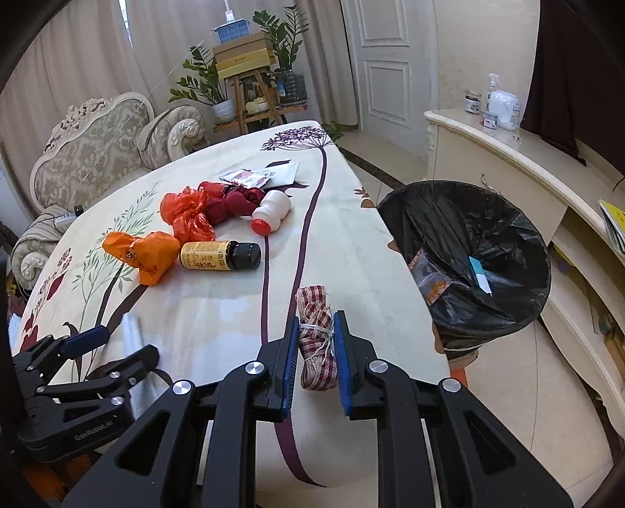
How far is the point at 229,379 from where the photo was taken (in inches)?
2.78

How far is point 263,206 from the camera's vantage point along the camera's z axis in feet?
0.656

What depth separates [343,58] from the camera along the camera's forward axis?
1.496 m

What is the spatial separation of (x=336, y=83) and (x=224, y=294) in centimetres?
221.1

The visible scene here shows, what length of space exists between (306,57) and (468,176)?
5.420 feet

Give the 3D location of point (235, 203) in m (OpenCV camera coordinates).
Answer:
(-0.071, -0.053, 0.201)

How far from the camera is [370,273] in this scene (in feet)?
0.531

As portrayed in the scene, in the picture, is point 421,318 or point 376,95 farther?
point 376,95

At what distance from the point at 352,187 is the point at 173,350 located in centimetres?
21.8

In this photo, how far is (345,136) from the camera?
1958 millimetres

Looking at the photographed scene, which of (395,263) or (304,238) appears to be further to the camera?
(304,238)

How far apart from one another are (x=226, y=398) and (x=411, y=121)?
1893mm

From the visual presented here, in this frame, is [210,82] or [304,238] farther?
[210,82]

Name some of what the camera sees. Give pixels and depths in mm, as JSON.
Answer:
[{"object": "black-lined bin", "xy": [468, 254], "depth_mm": 343}]

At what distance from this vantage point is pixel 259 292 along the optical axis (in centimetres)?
16.7

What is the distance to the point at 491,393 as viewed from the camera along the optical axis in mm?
535

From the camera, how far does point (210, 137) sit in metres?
1.225

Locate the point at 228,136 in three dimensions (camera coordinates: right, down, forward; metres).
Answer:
(-0.557, -0.805, 1.312)
